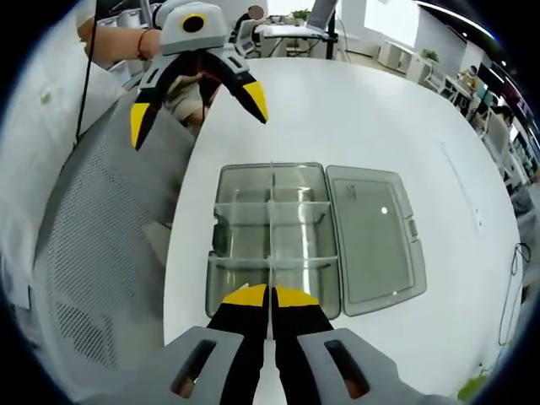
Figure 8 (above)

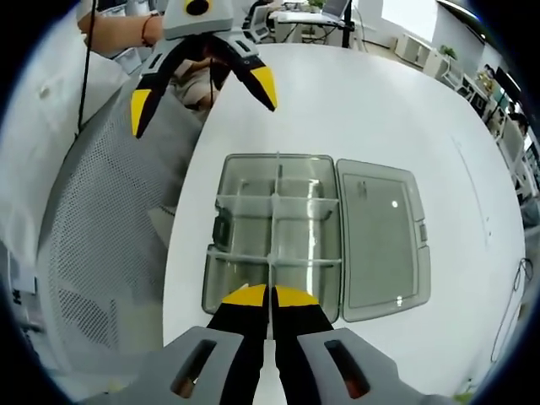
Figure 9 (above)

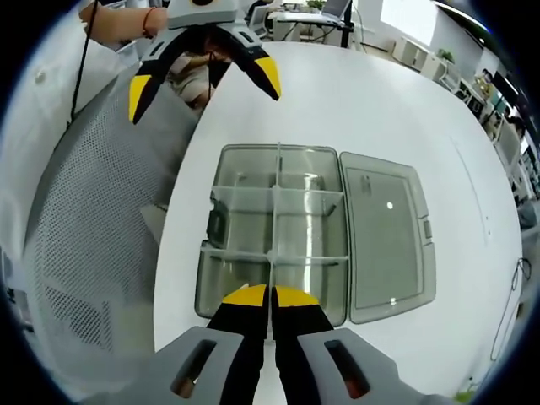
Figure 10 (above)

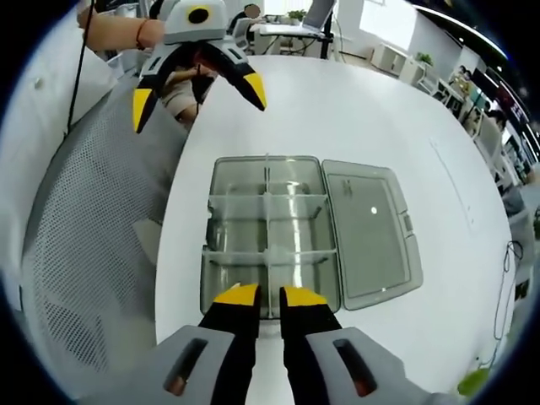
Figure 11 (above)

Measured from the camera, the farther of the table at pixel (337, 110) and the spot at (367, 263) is the table at pixel (337, 110).
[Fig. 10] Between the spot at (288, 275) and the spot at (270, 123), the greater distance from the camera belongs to the spot at (270, 123).
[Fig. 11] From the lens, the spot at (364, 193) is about 198 mm away.
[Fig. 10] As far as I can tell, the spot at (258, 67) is 131 mm from the camera.
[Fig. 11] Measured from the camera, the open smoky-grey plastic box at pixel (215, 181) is 181 mm away.
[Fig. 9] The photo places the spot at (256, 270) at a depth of 182 mm.
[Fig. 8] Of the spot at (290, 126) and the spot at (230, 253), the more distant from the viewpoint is the spot at (290, 126).
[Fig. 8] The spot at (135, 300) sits 151 mm from the camera.
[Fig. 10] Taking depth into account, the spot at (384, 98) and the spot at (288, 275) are 409 mm apart.
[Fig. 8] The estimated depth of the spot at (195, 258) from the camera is 197 mm.
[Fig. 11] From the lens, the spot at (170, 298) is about 162 mm away.
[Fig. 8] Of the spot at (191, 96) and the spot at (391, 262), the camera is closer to the spot at (391, 262).
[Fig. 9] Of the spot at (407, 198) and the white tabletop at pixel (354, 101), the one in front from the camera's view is the spot at (407, 198).
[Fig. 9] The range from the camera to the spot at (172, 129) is 235 mm.
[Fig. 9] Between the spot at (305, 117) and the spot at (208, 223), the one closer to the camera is the spot at (208, 223).
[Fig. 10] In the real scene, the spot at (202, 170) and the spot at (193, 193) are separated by 34 mm, point to point.
